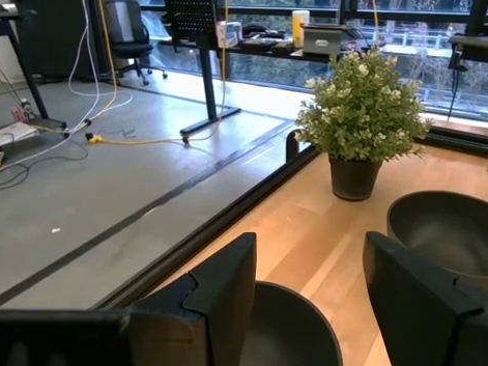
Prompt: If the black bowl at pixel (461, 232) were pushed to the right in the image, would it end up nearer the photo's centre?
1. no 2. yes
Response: 1

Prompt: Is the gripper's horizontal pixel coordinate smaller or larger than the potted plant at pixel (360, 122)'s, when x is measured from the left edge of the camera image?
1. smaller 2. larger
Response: 1

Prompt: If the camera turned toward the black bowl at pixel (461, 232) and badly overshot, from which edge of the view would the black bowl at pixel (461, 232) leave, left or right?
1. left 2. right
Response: 1

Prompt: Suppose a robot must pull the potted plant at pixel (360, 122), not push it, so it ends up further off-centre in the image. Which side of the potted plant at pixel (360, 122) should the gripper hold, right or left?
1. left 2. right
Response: 2

